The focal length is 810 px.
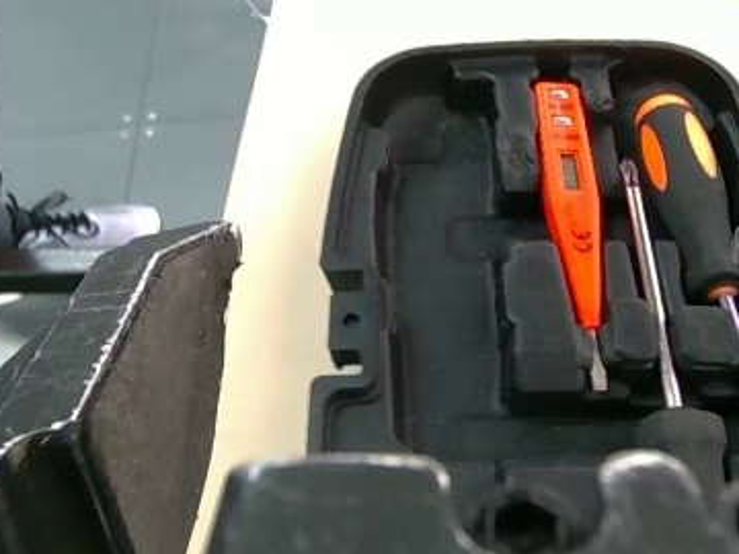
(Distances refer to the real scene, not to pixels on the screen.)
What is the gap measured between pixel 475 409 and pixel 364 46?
18.0 centimetres

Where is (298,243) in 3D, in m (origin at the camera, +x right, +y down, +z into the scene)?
(-0.024, -0.012, 0.283)

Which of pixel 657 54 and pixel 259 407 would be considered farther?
pixel 657 54

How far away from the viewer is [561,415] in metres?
0.23

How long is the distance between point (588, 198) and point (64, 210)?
1.10m

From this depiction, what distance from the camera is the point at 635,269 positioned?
0.25 m

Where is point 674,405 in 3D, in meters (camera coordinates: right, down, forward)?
(0.082, 0.035, 0.216)

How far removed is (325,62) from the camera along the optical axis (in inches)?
13.46

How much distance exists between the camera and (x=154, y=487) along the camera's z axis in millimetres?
73

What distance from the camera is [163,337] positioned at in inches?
2.95

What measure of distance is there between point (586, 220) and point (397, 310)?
6.6 centimetres

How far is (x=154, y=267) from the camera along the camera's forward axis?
0.08m

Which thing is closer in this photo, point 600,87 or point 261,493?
point 261,493

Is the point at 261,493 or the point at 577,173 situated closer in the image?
the point at 261,493

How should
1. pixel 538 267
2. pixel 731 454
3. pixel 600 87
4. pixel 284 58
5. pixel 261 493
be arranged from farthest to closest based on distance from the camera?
1. pixel 284 58
2. pixel 600 87
3. pixel 538 267
4. pixel 731 454
5. pixel 261 493

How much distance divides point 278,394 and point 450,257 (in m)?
0.07

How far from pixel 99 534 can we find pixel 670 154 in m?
0.24

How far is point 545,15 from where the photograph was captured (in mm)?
351

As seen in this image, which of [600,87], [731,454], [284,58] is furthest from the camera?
[284,58]

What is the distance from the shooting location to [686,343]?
0.22m

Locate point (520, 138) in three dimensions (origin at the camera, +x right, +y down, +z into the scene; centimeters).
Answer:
(5.2, -4.8, 27.4)

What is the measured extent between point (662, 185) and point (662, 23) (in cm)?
12.1

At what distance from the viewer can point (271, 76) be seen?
0.34 m
